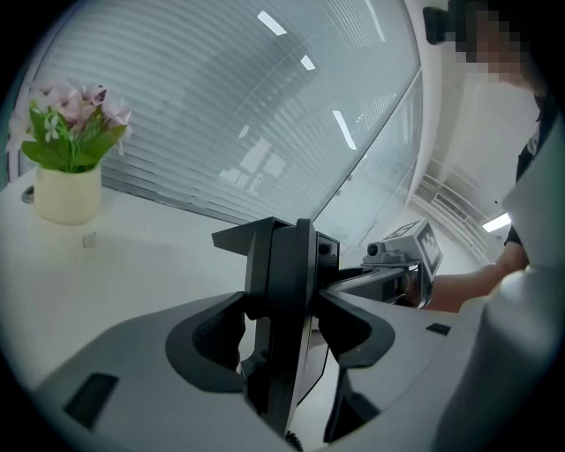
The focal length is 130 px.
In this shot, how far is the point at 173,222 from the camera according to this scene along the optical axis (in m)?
0.267

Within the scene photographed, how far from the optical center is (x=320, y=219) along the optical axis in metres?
0.697

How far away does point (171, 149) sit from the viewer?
227mm

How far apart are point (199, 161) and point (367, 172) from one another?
2.710 ft

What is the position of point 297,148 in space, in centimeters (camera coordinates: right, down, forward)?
(4.9, -26.1, 40.4)

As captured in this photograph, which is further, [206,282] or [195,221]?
[195,221]

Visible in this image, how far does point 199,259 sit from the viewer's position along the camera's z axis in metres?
0.273

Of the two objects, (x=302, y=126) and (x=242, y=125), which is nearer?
(x=242, y=125)

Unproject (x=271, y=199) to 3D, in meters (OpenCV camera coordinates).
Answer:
(-0.043, -0.101, 0.489)

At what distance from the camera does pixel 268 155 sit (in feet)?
1.225

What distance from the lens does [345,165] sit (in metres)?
0.560

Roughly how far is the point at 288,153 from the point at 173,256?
422 mm

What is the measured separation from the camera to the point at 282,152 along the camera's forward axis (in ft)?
1.268

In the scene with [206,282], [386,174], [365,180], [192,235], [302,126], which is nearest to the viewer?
[206,282]

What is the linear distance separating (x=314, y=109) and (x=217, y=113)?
0.292m

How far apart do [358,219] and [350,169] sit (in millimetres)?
578

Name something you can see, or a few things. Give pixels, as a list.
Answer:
- telephone (282,283)

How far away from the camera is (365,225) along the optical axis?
4.059ft
